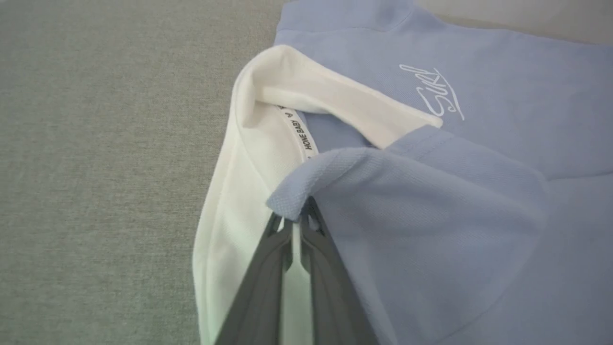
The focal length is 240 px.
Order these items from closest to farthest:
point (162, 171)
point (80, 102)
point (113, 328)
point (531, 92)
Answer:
point (113, 328), point (162, 171), point (80, 102), point (531, 92)

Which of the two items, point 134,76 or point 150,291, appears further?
point 134,76

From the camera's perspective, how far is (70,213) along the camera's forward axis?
129 millimetres

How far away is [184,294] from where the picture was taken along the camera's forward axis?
11.5 centimetres

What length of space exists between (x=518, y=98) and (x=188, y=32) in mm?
303

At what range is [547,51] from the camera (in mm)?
248

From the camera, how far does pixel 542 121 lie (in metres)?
0.19

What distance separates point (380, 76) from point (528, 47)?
0.664 feet

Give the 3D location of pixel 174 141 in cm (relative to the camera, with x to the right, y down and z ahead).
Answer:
(-8.5, -1.6, 15.5)

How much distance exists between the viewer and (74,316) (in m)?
0.11

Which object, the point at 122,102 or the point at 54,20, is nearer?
the point at 122,102

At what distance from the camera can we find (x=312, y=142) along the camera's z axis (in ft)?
0.46

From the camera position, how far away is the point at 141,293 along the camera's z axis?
114 millimetres

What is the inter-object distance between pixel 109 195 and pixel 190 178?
0.151ft

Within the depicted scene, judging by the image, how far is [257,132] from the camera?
0.13 metres

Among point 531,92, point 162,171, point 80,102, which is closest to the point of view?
point 162,171

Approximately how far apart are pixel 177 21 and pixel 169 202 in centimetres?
19.3

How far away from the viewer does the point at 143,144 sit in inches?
5.98

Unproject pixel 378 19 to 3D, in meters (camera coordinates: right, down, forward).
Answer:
(0.071, -0.139, 0.223)

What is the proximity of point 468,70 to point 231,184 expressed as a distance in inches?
8.91

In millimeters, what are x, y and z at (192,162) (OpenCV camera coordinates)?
(-70, -2, 148)

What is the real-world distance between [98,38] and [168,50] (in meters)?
0.07
